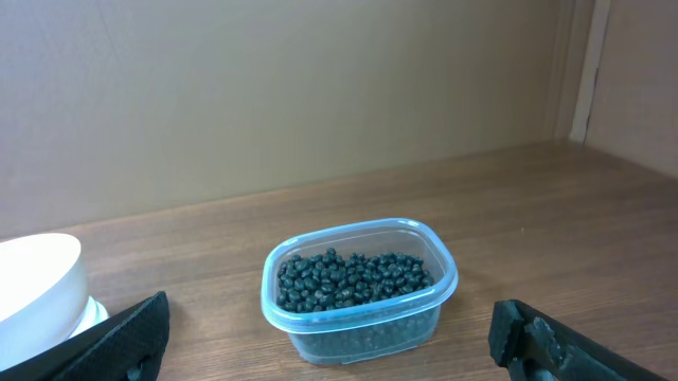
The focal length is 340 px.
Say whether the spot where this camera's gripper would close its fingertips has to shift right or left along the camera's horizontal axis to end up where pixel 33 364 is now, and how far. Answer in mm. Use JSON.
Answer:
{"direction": "left", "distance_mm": 53}

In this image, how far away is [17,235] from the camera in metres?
0.612

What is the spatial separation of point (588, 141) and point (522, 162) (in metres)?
0.149

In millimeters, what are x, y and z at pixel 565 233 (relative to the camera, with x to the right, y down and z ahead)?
(273, 52, 405)

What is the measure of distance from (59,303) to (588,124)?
79.7 centimetres

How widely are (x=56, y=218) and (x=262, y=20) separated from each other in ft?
1.656

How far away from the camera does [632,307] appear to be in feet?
0.984

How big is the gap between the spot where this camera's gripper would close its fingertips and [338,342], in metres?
0.190

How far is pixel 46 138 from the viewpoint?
0.550 meters

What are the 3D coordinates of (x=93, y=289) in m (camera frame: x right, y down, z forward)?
(-0.309, 0.127, 0.435)

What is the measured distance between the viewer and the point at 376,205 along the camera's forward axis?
528 millimetres

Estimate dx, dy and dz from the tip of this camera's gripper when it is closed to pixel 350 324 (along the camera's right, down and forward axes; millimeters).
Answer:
(11, 61, 149)

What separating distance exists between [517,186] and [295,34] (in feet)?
1.355

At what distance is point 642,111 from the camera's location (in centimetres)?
52.2

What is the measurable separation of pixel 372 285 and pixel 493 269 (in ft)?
0.490

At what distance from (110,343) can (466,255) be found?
381 millimetres

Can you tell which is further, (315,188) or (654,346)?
(315,188)

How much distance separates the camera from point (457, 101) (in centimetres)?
60.8

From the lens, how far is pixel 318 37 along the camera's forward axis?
0.535 meters

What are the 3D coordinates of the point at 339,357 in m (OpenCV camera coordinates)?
(0.003, 0.137, 0.280)

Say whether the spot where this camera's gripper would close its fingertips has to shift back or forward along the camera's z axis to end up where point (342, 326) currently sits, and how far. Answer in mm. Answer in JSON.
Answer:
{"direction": "forward", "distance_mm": 149}

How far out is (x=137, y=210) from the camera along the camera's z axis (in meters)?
0.621

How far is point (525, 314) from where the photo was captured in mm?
84

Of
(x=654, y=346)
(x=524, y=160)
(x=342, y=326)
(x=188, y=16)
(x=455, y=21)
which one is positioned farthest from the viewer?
(x=524, y=160)

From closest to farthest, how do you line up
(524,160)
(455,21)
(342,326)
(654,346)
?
(342,326) → (654,346) → (455,21) → (524,160)

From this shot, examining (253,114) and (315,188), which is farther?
(315,188)

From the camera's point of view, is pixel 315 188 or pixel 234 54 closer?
pixel 234 54
